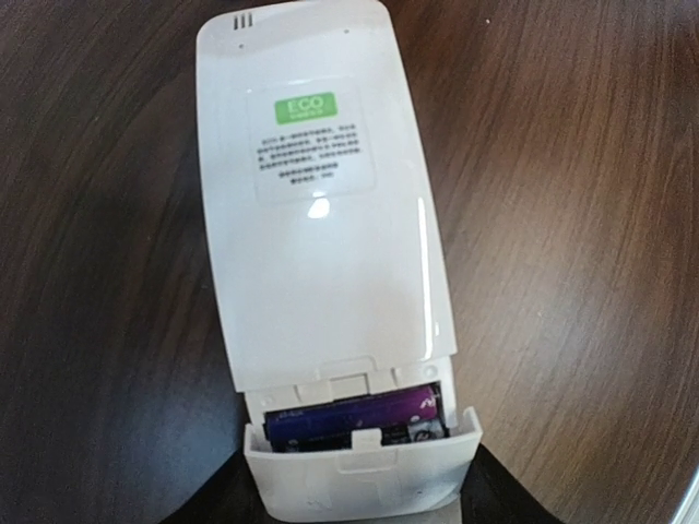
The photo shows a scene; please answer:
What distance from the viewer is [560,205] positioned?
0.355 feet

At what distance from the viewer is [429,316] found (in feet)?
0.28

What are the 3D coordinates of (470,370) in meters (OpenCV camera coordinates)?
(0.033, 0.029, 0.103)

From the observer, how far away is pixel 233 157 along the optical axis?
81 mm

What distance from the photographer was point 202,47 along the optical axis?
0.08m

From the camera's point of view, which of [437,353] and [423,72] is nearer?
[437,353]

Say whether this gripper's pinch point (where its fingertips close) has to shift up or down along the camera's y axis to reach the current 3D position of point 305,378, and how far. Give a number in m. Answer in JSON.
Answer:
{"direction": "up", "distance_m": 0.029}

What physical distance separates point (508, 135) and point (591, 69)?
0.06 metres

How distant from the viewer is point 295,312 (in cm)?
8.2

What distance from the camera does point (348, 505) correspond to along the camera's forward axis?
7.3 centimetres

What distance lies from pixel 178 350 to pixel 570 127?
0.488 feet

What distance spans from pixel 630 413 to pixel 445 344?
0.316 feet

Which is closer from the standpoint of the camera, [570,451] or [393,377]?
[393,377]

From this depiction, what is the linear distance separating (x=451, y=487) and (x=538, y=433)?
48 millimetres

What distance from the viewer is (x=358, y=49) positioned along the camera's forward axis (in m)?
0.08

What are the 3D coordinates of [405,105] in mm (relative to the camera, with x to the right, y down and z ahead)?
(12, -42, 85)

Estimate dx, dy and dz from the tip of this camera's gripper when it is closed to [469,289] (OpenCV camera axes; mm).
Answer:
(31, -48, 11)

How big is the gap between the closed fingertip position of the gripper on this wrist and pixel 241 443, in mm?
35

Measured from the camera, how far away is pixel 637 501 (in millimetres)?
109

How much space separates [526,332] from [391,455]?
0.06m

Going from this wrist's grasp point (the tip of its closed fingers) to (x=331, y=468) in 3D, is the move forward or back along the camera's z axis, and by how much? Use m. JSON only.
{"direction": "back", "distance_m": 0.023}

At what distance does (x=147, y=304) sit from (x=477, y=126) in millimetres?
114

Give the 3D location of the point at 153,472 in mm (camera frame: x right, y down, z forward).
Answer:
(-65, 63, 92)

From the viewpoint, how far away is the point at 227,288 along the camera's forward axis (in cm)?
8.0

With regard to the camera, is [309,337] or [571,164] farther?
[571,164]
